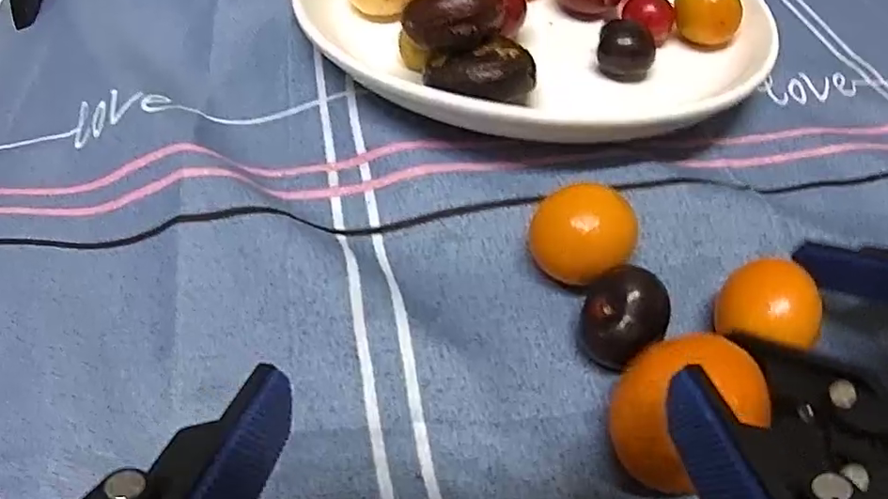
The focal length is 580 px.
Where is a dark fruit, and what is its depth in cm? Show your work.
Pixel: (625, 308)
Edges: (582, 344), (661, 284)
Span in the image = sqrt((661 - 582)^2 + (344 - 284)^2) = 99 px
Real span: about 3.1 cm
Distance = focal length * real span / span in the image = 580 * 3.1 / 99 = 18.2 cm
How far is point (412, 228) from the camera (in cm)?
21.1
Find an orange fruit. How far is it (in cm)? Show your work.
Pixel: (583, 227)
Edges: (534, 259), (628, 204)
Span in the image = sqrt((628 - 534)^2 + (259 - 204)^2) = 109 px
Real span: about 3.6 cm
Distance = focal length * real span / span in the image = 580 * 3.6 / 109 = 19.2 cm
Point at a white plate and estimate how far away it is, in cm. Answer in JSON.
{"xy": [656, 113], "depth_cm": 20.3}
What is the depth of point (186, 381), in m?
0.164
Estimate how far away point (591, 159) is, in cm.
23.0
